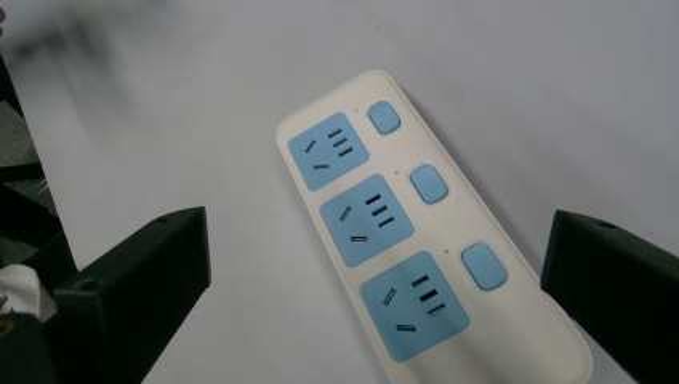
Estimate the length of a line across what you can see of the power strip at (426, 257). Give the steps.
Physical size ≈ 6.9 cm
Opposite edges: (356, 309), (488, 212)
Size in pixels = √((488 − 356)² + (309 − 212)²) = 164 px
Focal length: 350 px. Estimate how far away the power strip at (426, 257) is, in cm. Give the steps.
Distance = focal length × physical size ÷ size in pixels = 350 × 6.9 ÷ 164 = 14.7 cm
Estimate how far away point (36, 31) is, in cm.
35.1
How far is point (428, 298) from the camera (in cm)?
14.0
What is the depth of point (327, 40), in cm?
24.1
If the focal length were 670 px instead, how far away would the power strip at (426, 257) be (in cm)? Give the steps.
Distance = focal length × physical size ÷ size in pixels = 670 × 6.9 ÷ 164 = 28.2 cm
